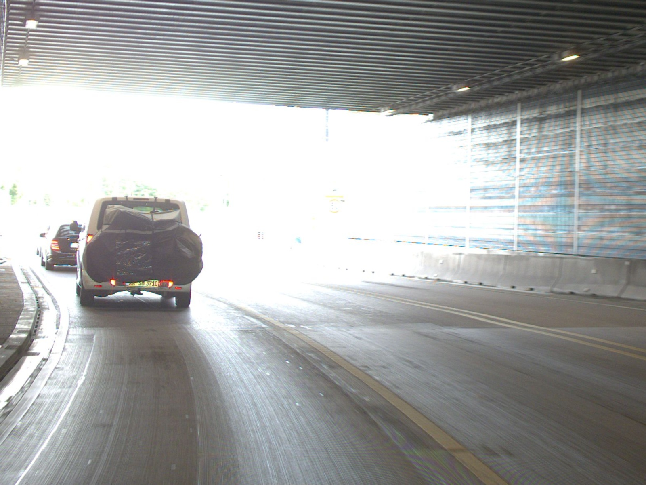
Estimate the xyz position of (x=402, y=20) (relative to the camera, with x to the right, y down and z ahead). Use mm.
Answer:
(1459, -4059, 25469)

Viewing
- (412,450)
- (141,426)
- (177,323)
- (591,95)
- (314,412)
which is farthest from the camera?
(591,95)

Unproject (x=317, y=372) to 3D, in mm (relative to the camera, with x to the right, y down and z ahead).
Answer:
(-56, 1268, 13552)

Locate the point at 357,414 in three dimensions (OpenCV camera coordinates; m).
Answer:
(0.27, 1.32, 10.72)

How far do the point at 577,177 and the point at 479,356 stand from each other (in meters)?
20.0

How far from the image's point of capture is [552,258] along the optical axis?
1278 inches

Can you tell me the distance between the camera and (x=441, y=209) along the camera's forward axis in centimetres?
4539

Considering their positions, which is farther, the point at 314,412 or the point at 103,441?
the point at 314,412

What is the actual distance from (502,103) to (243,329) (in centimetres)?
2303

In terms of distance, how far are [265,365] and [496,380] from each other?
251cm

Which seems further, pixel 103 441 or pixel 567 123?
pixel 567 123

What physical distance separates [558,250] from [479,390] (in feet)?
78.3

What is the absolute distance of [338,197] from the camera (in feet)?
181

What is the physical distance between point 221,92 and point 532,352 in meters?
27.3

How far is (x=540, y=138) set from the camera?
121 ft

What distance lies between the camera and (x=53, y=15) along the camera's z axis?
88.9ft

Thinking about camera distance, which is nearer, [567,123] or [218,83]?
[567,123]

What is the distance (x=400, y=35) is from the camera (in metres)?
27.9

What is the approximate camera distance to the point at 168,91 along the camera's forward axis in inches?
1673

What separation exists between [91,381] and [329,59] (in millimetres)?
20581

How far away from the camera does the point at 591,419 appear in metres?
10.5

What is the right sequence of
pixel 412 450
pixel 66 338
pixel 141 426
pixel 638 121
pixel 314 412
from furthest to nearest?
1. pixel 638 121
2. pixel 66 338
3. pixel 314 412
4. pixel 141 426
5. pixel 412 450

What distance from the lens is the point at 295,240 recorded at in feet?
203
